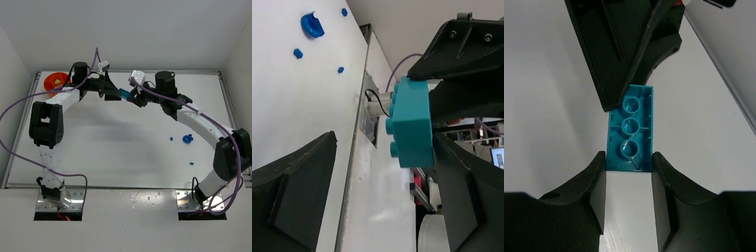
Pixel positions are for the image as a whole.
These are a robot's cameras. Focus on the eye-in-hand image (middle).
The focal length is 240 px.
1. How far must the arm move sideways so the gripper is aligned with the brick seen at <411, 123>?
16mm right
